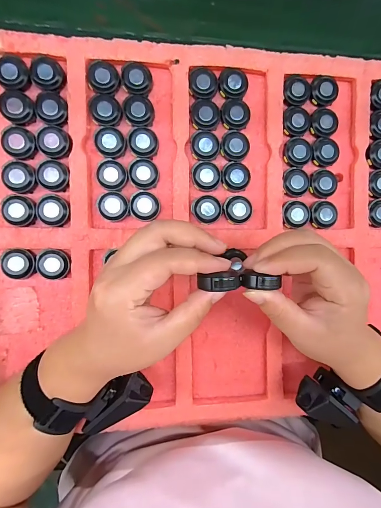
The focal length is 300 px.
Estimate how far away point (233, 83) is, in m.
0.305
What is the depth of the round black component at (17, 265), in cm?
28.7
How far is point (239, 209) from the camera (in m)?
0.310
